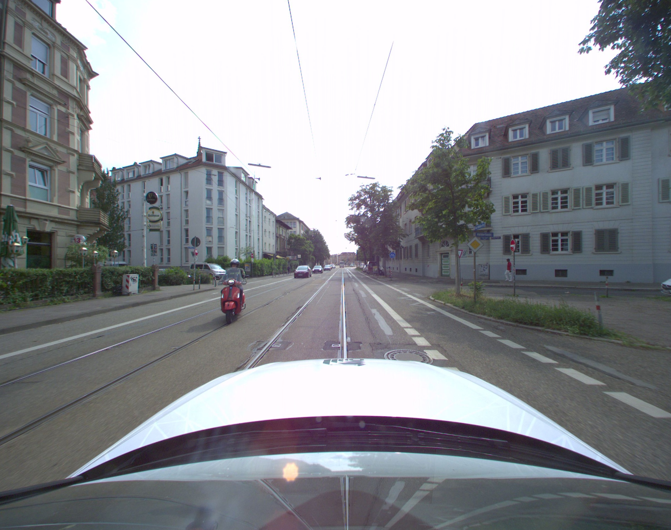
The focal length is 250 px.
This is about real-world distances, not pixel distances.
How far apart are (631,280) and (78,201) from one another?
3815 centimetres

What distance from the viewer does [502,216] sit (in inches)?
841

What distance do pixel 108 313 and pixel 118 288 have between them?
4.10m

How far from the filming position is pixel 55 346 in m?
4.90

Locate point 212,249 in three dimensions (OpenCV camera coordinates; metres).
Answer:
(-18.04, -2.00, 35.49)

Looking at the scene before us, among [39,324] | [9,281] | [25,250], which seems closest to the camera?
[39,324]

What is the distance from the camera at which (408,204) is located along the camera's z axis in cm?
1209

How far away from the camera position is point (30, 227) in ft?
44.6

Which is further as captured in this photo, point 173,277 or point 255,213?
point 255,213

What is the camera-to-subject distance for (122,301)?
35.5ft

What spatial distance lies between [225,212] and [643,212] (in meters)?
42.1

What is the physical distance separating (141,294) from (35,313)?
5.08 m

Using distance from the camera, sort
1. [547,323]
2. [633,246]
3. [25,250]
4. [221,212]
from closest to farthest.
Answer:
[547,323] < [25,250] < [633,246] < [221,212]

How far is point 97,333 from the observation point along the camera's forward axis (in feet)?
19.1

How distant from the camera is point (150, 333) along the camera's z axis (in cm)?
579

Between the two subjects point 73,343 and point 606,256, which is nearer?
point 73,343

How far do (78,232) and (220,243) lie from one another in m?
20.1

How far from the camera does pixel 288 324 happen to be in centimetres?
650

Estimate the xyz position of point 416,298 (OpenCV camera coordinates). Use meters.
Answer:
(3.43, 1.54, 11.30)

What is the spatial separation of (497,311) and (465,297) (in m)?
2.20

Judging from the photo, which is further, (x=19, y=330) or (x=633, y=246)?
(x=633, y=246)

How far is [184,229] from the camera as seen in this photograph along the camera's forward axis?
3612 cm

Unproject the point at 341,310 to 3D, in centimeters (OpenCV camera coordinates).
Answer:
(5, 152, 824)
